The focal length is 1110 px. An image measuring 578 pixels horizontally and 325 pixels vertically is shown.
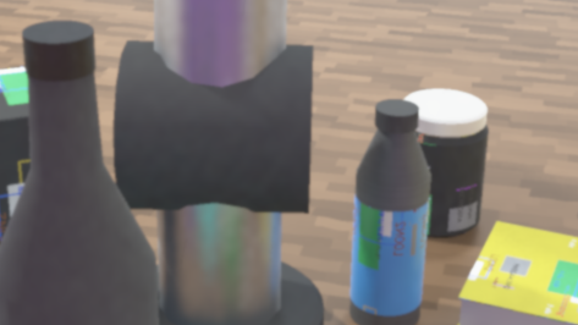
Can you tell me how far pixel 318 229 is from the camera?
93.8 cm

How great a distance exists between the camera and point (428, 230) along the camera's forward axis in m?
0.918

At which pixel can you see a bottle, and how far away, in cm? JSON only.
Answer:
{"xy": [390, 222], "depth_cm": 76.3}

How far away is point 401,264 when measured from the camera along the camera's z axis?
0.778 metres

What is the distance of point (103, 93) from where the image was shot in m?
1.197

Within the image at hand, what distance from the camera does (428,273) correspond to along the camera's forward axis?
2.878 feet

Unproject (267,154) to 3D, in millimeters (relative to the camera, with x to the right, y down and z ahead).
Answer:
(-13, -5, 666)

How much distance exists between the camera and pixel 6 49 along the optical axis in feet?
4.308

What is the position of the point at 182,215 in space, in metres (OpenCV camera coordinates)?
(-0.067, 0.033, 0.705)

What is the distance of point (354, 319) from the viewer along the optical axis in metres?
0.813

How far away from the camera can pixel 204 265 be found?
715 millimetres

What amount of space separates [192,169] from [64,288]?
0.630ft
